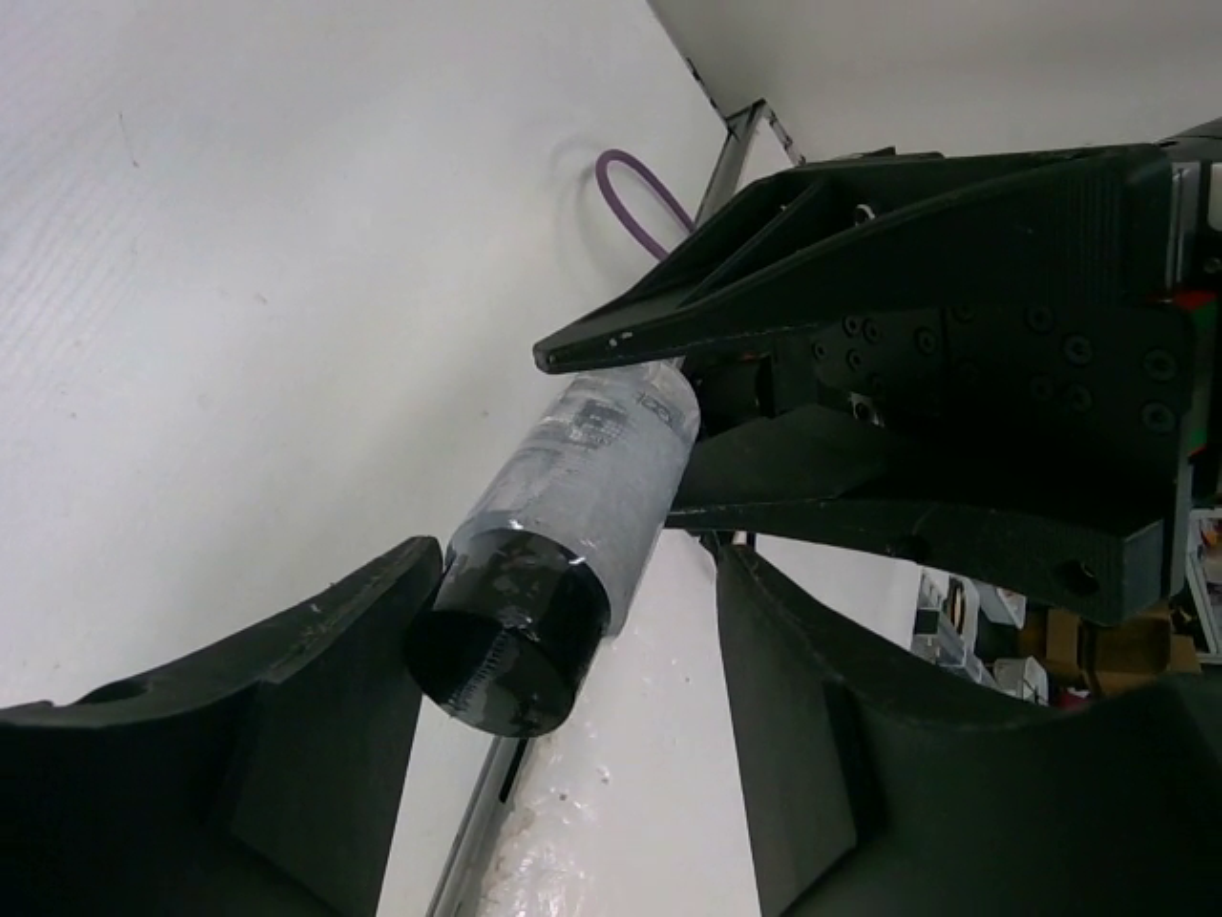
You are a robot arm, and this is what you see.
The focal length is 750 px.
Check this for me: is the black cap at (503, 648) wider than 4.7 cm?
A: No B: Yes
A
Does the bottle measure less than 2 cm in width?
A: No B: Yes
A
